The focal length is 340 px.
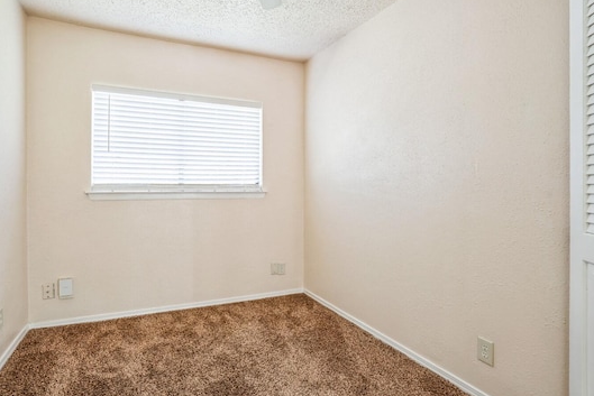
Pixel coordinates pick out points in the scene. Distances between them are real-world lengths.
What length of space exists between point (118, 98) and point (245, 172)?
1259mm

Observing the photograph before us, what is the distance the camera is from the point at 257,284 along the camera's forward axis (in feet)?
10.9

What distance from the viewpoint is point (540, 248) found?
1.53 metres

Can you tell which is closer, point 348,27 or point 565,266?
point 565,266

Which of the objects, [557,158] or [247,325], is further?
[247,325]

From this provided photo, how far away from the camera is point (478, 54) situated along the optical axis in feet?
5.85

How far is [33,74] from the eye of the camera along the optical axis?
247 centimetres

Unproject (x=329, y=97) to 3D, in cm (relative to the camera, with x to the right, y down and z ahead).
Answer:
(29, -92, 307)

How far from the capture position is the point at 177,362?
81.5 inches

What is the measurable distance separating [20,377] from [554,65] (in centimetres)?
312

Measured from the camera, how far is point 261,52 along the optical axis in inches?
125

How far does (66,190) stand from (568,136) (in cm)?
316

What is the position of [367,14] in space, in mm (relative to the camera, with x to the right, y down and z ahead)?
(513, -1351, 2492)

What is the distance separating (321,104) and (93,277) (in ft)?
8.19

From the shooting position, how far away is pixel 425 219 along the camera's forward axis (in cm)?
213

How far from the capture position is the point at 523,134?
1.59m

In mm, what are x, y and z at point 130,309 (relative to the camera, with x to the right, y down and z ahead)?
(-1432, 955, 2824)

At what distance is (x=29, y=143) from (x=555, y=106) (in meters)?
3.28

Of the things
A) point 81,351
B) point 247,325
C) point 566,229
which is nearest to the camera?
point 566,229

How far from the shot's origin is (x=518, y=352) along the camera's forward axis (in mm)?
1616

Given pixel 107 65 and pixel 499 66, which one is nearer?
pixel 499 66

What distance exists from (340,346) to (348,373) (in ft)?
1.14

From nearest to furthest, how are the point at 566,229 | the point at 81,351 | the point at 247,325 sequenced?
the point at 566,229
the point at 81,351
the point at 247,325
